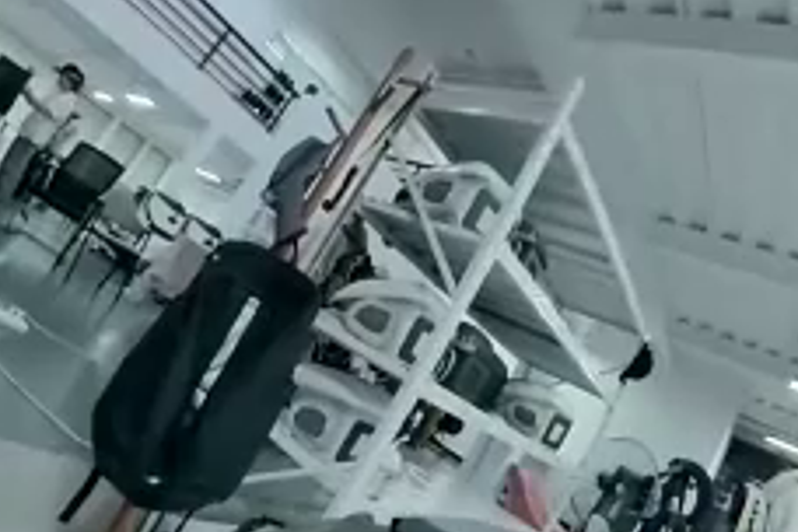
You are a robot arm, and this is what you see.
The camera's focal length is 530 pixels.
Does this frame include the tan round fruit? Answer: No
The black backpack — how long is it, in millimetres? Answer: 573
